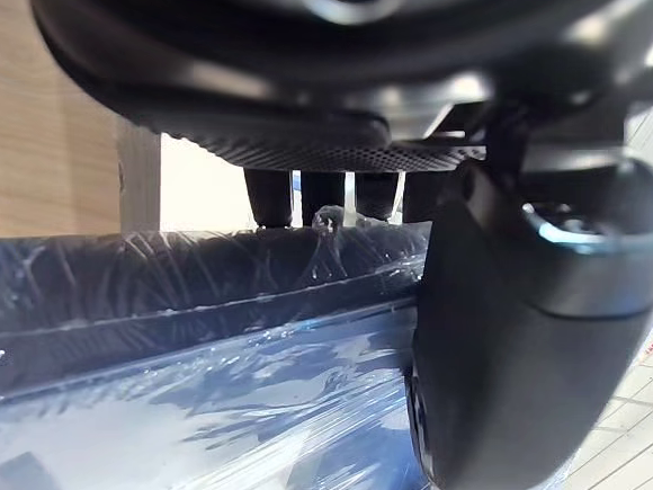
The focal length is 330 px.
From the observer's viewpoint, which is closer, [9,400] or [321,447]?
[9,400]

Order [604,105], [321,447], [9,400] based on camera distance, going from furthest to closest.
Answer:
1. [321,447]
2. [9,400]
3. [604,105]

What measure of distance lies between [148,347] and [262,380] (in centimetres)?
2.3

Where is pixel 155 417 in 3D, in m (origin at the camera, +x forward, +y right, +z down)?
(0.069, -0.034, 0.034)

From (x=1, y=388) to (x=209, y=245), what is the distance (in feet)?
0.14

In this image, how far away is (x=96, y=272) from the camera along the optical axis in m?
0.07

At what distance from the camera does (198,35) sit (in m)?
0.04

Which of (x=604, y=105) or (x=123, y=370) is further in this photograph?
(x=123, y=370)

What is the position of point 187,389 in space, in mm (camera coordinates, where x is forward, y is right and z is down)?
(68, -27, 29)

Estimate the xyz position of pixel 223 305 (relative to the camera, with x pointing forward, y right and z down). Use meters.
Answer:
(0.071, -0.021, 0.013)

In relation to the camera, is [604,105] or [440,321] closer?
[604,105]

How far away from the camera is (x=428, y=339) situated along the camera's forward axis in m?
0.07

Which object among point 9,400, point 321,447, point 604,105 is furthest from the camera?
point 321,447

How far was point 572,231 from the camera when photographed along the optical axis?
0.04 meters

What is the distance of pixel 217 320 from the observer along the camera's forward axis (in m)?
0.07

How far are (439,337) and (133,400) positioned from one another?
0.06 m

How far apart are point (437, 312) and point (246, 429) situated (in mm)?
53

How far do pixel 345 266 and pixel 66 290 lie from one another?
0.06 m

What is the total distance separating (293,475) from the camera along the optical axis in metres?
0.09

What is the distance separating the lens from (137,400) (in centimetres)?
6.6

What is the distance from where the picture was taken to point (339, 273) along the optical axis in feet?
0.26

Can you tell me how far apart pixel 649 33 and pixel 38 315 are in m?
0.10

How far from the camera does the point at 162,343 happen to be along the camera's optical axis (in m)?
0.07
